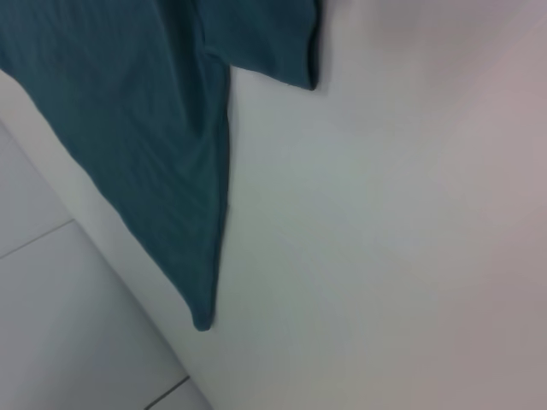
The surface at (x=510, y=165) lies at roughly 0.188 metres from the camera.
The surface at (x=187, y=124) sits 0.375 metres from the camera.
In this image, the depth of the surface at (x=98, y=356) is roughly 0.842 metres.
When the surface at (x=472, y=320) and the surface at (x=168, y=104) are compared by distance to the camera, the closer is the surface at (x=472, y=320).
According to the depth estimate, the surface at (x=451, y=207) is 0.219 metres from the camera.
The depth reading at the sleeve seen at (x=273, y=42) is 0.257 metres.
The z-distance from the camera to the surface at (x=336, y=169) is 0.268 metres.
